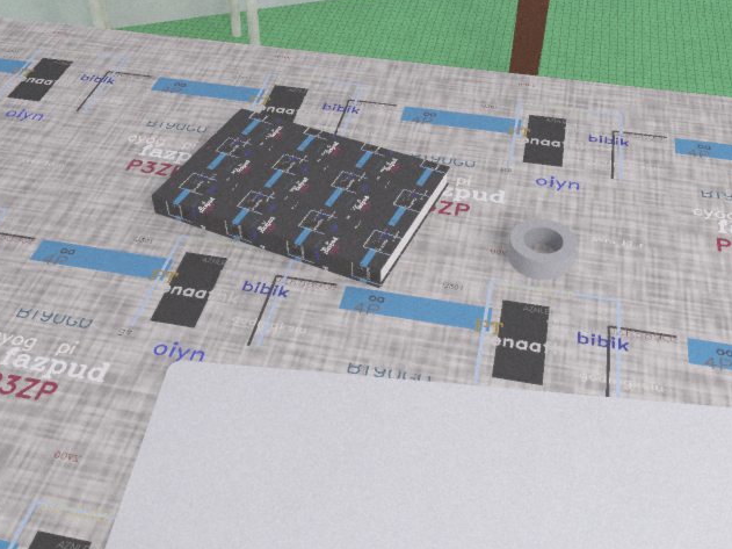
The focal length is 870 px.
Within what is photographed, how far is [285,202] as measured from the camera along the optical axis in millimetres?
741

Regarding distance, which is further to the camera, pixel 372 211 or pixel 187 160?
pixel 187 160

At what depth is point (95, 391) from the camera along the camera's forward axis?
2.031 ft

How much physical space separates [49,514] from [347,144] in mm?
414

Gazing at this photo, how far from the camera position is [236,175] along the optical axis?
767 mm

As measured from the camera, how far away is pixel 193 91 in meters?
0.901

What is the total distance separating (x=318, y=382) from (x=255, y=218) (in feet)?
0.558

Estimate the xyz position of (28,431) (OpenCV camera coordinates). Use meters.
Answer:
(-0.231, 0.107, 0.594)

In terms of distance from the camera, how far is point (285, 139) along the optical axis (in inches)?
31.73

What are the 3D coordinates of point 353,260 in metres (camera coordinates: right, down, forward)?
(-0.010, -0.011, 0.689)

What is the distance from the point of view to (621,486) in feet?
1.846

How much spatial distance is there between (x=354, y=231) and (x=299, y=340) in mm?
111

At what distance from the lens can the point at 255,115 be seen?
83.5 cm

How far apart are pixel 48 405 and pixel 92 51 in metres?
0.491

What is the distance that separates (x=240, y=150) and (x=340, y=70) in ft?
0.631

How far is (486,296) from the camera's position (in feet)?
2.258

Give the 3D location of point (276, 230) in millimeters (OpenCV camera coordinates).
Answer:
(-73, -36, 715)

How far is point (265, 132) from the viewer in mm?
814

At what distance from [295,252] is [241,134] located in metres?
0.162
